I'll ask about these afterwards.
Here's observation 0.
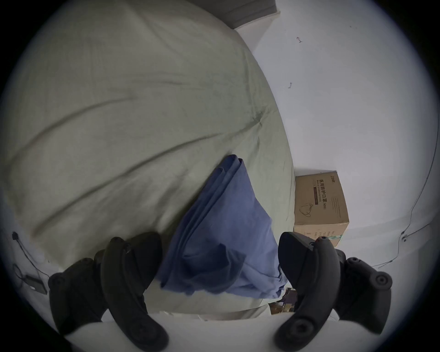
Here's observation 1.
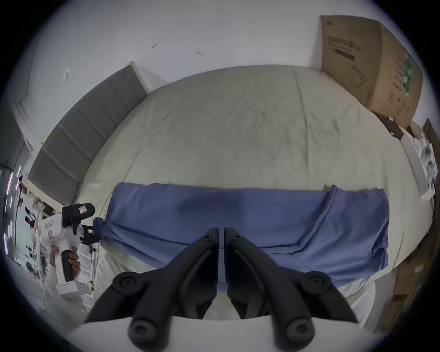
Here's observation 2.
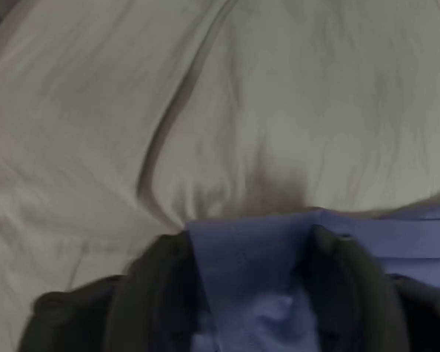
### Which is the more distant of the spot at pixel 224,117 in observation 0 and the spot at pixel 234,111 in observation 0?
The spot at pixel 234,111 in observation 0

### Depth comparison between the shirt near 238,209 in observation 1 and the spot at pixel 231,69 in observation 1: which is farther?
The spot at pixel 231,69 in observation 1

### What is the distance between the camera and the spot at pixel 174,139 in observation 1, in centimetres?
36.5 cm

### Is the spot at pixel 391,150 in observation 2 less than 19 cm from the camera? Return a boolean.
True

